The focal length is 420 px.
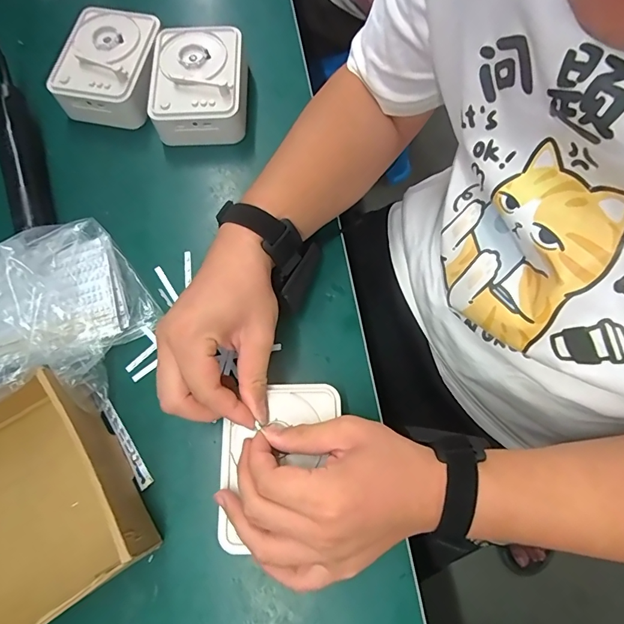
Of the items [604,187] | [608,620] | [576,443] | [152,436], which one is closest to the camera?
[604,187]

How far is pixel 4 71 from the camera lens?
0.457 metres

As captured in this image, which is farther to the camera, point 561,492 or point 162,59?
point 162,59

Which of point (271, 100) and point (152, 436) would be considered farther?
point (271, 100)

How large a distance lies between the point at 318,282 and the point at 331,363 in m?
0.083

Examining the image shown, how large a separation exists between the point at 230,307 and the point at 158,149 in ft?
0.896

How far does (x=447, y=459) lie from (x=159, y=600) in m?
0.259

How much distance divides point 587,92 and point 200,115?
35.0cm

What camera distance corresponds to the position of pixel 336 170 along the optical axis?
383 mm

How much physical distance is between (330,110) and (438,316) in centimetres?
22.5

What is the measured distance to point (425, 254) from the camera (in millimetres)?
434

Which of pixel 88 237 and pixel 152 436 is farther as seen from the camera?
pixel 88 237

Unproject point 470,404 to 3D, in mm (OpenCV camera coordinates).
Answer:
(163, 95, 434)

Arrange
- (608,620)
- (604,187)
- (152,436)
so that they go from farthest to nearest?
1. (608,620)
2. (152,436)
3. (604,187)

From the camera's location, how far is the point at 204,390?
30.4 centimetres

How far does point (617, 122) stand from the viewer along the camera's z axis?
22.2cm

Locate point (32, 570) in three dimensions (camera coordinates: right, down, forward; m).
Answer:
(-0.232, 0.214, 0.349)

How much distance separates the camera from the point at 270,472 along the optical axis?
0.287 meters

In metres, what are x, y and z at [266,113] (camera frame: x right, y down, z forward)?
(-0.054, -0.235, 0.498)

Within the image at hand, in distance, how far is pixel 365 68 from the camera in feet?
1.260

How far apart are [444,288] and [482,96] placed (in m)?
0.167

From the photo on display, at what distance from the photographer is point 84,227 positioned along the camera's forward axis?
1.365ft

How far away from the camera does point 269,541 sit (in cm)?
28.5
